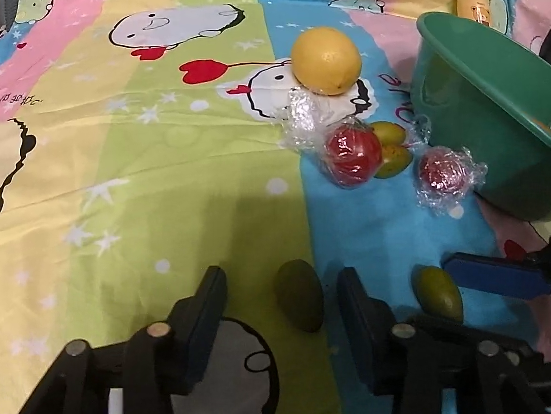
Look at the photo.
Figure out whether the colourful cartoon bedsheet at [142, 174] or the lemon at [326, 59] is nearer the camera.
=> The colourful cartoon bedsheet
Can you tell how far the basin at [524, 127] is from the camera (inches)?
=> 4.3 inches
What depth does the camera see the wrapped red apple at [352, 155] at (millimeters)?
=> 143 millimeters
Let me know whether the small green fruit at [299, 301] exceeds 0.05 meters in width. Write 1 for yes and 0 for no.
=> 0
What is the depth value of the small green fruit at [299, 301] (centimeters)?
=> 11.4 centimeters
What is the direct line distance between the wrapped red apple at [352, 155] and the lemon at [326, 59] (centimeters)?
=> 9.1 centimeters
